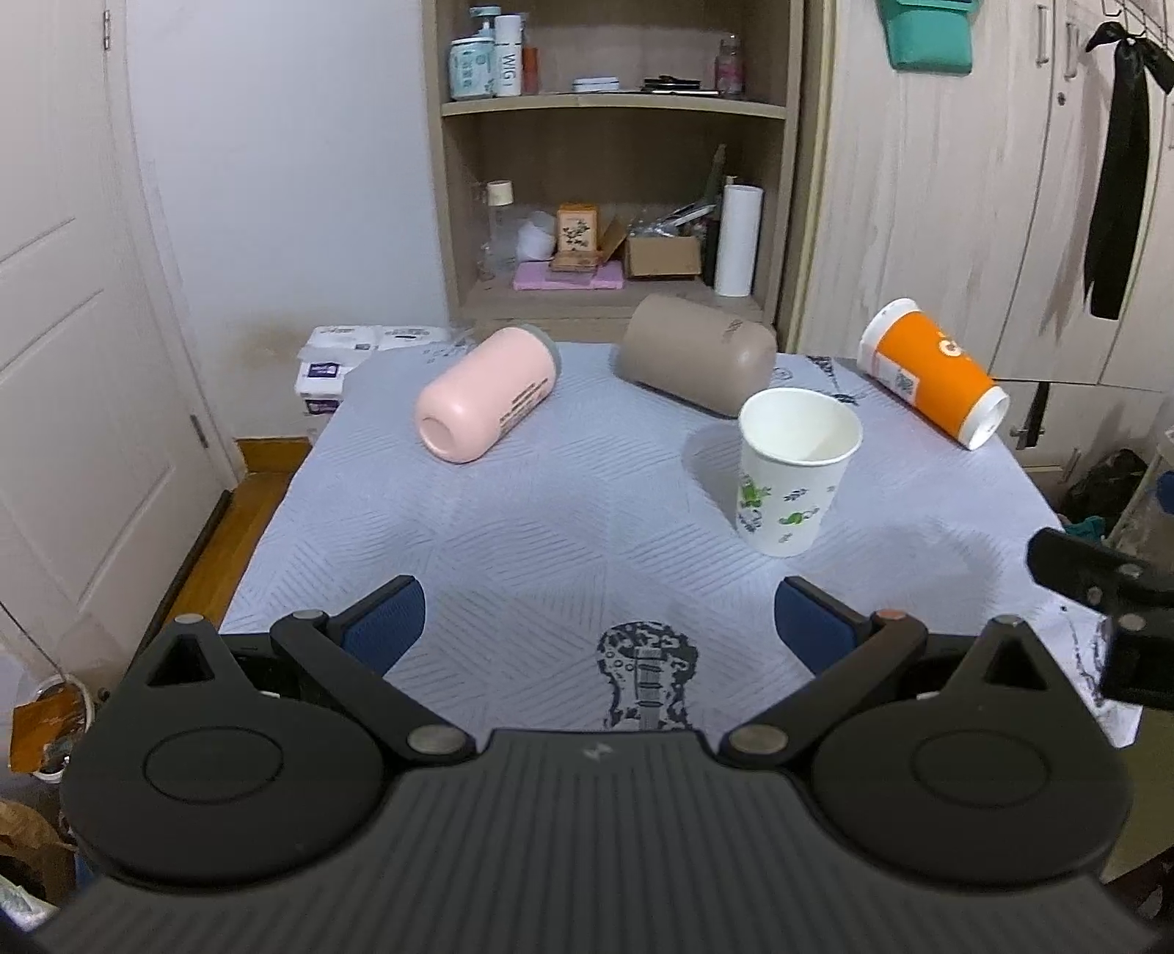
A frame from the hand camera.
Roughly how far is the pink cup at pixel (489, 401) from the white paper cup at pixel (793, 478) in the actual scene, in m?
0.197
how wide the pink cup at pixel (489, 401) is, in m?
0.059
How much is the width of the taupe cup at pixel (698, 353), in m?
0.079
Estimate how far from the lens the desk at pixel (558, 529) is. Measure in m.
0.325
What's the physical length of the taupe cup at pixel (698, 353), in m?
0.117
